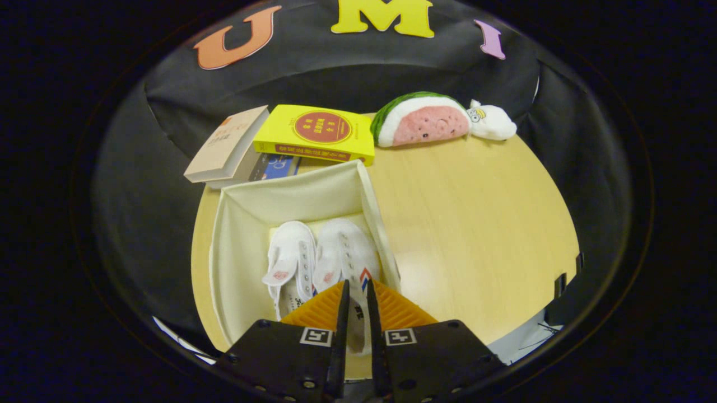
the beige book depth value = 30.6 cm
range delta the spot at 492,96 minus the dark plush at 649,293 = Not found
the spot at 296,177 z distance from camera = 19.1 cm
distance between the spot at 373,295 and the spot at 382,84 = 66.0 cm
round wooden table in view = True
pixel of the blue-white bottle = Not in view
the watermelon-slice plush depth value = 35.4 cm
